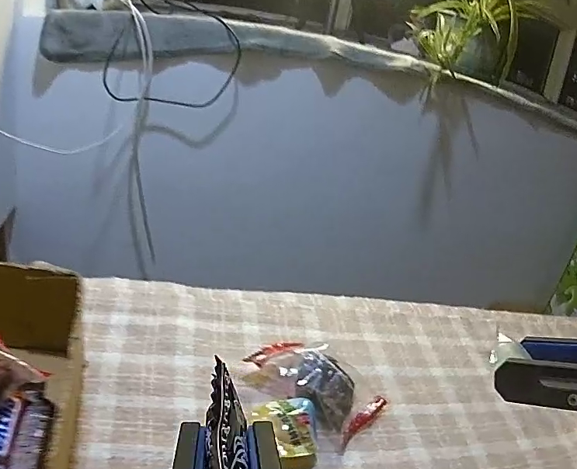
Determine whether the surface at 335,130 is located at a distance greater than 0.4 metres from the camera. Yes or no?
Yes
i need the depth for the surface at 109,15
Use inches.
23.9 inches or so.
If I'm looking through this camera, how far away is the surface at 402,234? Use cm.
Roughly 86.4 centimetres.
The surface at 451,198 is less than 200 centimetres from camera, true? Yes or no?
Yes
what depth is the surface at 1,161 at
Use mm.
Roughly 611 millimetres.
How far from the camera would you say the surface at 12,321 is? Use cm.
About 26.4 centimetres.
